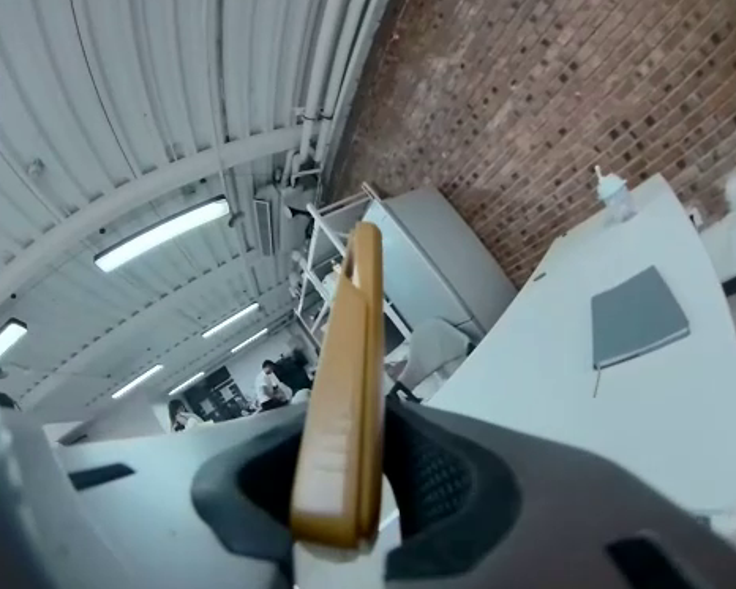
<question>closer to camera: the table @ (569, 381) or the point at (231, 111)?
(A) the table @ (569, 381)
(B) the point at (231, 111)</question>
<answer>(A)</answer>
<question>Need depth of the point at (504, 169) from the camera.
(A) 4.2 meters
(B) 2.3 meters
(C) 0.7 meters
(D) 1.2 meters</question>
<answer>(D)</answer>
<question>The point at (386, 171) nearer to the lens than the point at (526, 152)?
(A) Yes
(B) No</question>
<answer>(B)</answer>
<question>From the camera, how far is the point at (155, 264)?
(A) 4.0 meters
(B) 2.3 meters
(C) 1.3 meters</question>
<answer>(B)</answer>
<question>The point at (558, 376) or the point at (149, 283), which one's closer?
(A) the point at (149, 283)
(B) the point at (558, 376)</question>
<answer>(B)</answer>
